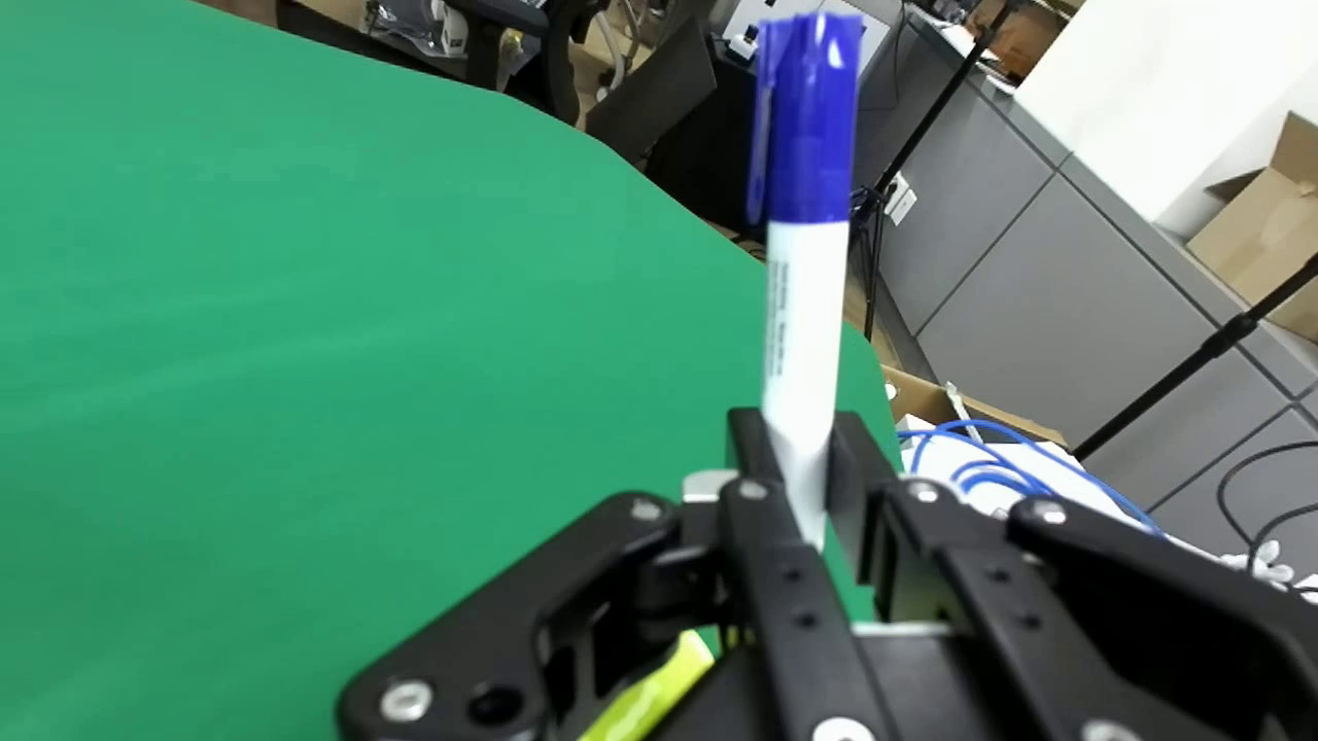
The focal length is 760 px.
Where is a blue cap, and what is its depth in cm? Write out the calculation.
Location: (803, 140)
Edges: (754, 115), (855, 122)
Apparent size = sqrt((855 - 754)^2 + (122 - 115)^2) = 101 px
Actual size: about 1.9 cm
Distance = focal length * actual size / apparent size = 760 * 1.9 / 101 = 14.3 cm
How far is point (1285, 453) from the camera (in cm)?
142.9
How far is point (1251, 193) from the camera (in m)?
1.715
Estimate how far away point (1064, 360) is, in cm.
202.8
